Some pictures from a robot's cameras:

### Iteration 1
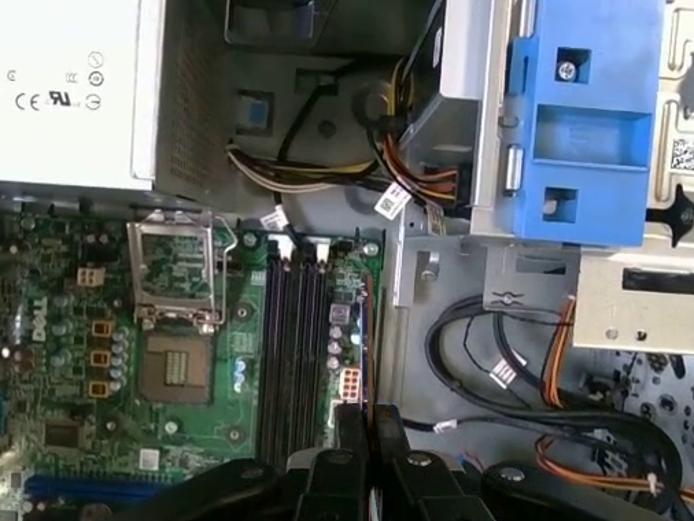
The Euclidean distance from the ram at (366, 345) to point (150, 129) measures 19 centimeters.

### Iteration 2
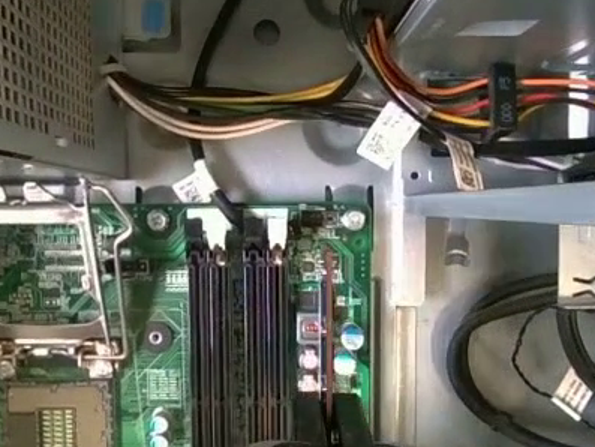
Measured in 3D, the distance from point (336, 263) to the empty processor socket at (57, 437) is 12 centimeters.
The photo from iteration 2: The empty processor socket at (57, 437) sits 22 centimeters from the camera.
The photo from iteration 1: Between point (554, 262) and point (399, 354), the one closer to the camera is point (554, 262).
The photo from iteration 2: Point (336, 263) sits 22 centimeters from the camera.
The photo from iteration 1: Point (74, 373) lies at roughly 32 centimeters from the camera.
